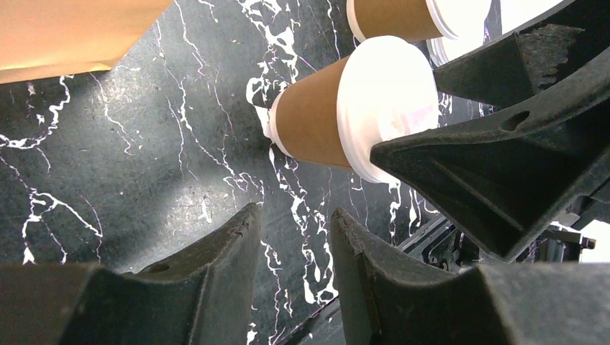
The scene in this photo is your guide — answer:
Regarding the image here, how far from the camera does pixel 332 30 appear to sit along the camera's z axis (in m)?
0.285

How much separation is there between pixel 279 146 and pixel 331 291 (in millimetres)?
154

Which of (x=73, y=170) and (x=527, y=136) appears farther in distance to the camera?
(x=73, y=170)

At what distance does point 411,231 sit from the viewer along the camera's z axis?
386 mm

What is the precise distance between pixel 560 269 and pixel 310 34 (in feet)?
0.886

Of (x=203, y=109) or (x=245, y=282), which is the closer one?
(x=245, y=282)

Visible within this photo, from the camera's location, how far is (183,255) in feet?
0.286

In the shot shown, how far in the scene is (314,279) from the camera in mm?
287

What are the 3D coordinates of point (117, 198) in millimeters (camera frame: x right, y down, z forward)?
(-107, 13, 182)

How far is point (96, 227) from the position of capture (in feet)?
0.578

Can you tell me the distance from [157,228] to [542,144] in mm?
200

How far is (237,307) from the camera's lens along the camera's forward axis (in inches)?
3.67

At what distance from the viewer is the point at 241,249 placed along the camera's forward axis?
9.9 centimetres

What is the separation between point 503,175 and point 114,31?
0.513 ft

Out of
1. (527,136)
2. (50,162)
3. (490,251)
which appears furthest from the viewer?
(50,162)

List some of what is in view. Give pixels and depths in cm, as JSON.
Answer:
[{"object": "held cup", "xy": [345, 108], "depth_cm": 16.6}]

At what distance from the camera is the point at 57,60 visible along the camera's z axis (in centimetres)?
12.0

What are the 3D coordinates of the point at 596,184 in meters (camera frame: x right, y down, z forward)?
(0.087, 0.003, 0.089)
